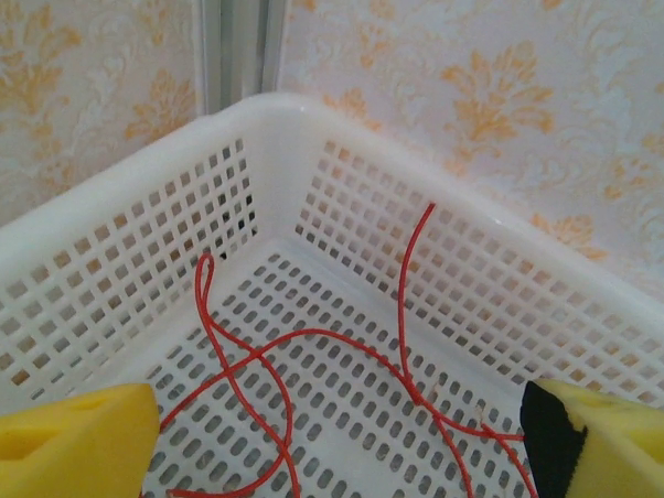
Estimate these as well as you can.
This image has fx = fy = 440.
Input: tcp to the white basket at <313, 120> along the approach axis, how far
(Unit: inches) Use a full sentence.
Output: In the gripper's forward direction, the gap from the tips to the white basket at <313, 120> measures 8.1 inches.
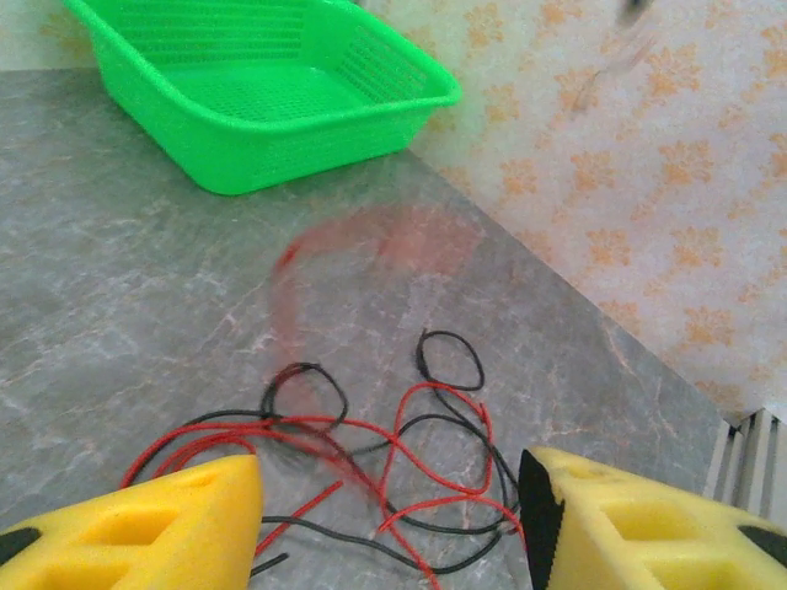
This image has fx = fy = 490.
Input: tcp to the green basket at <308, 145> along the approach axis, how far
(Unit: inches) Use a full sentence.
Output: In the gripper's forward direction, the gap from the tips to the green basket at <308, 145> measures 15.0 inches.
